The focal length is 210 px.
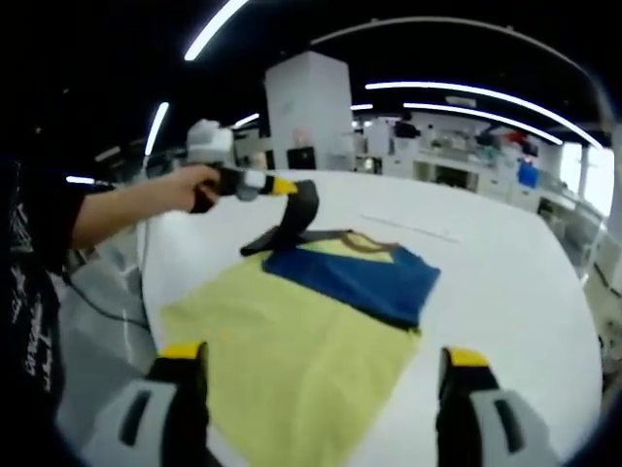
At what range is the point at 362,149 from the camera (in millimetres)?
2462

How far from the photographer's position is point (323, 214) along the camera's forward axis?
61.0 centimetres

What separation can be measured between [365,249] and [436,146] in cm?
556.8

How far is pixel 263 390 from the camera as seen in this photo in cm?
18.4

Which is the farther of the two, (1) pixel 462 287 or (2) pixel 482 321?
(1) pixel 462 287

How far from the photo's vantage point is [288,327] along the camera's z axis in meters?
0.264

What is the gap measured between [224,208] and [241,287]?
1.942 feet

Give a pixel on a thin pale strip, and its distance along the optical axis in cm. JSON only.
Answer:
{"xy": [408, 229], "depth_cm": 48.6}

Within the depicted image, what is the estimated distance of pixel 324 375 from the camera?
199mm

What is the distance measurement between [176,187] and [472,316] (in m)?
0.456

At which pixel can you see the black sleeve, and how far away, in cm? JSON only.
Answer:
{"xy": [296, 214], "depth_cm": 35.3}

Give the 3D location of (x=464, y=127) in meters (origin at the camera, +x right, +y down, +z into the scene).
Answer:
(4.267, -3.715, 4.075)

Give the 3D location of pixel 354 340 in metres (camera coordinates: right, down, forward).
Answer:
(0.043, 0.108, 0.237)

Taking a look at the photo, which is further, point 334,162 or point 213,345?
point 334,162

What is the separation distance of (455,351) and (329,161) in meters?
3.179

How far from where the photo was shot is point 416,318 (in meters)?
0.241

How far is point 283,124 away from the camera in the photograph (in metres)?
2.725

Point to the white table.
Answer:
(515, 292)

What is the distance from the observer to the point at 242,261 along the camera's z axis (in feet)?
1.381

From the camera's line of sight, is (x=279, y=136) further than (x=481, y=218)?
Yes

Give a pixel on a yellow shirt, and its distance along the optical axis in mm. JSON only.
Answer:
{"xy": [292, 341], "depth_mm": 243}
